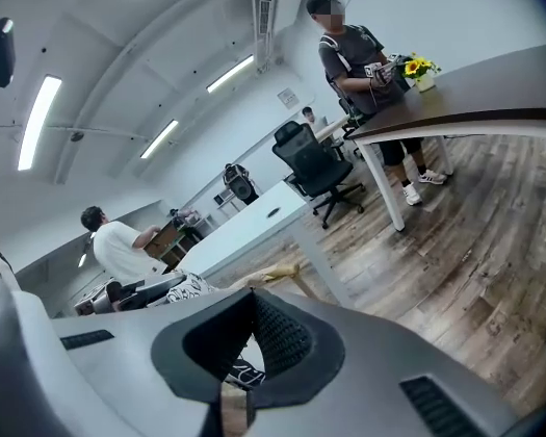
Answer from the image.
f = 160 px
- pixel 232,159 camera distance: 433cm.
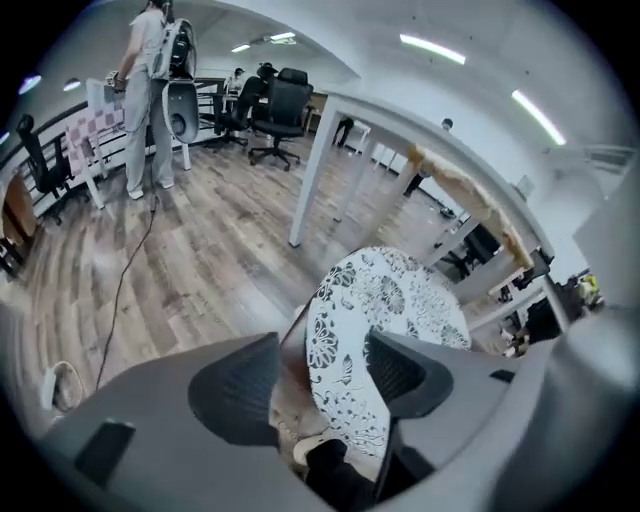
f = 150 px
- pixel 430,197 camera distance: 328cm.
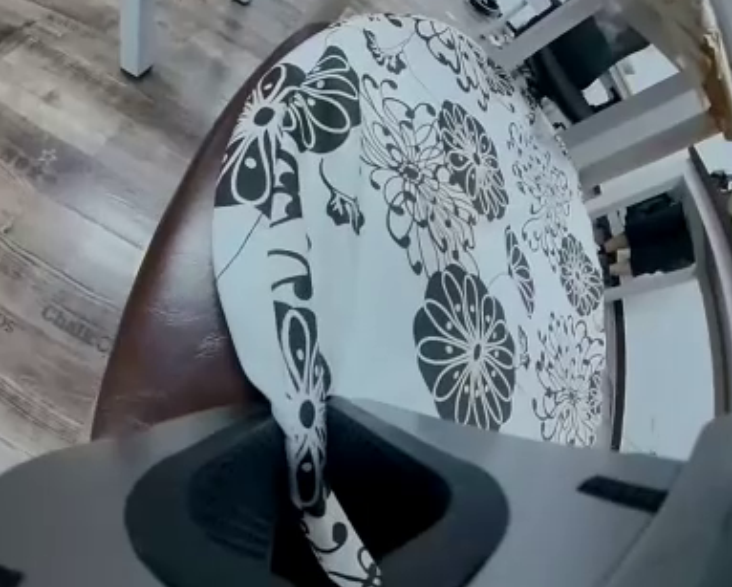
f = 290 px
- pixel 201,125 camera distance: 49cm.
